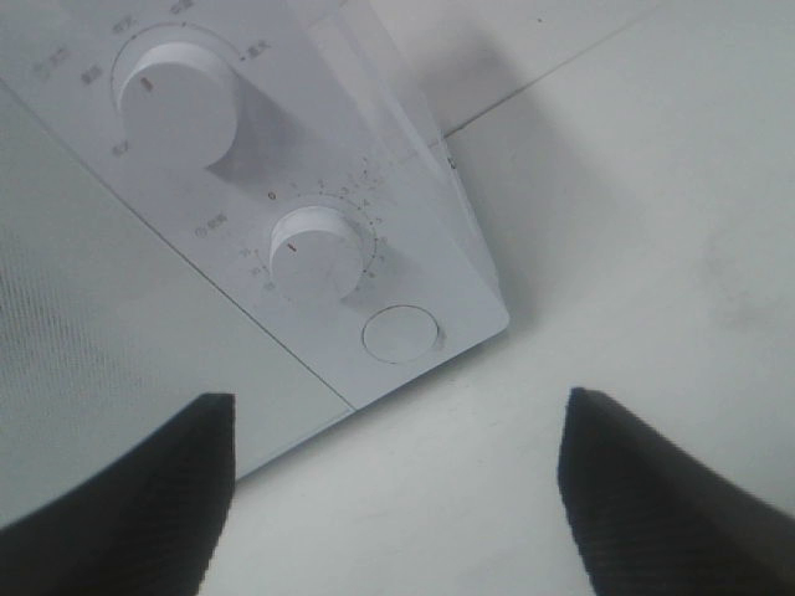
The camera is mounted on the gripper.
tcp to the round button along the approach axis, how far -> about 15.6 cm
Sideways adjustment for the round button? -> 0.5 cm to the right
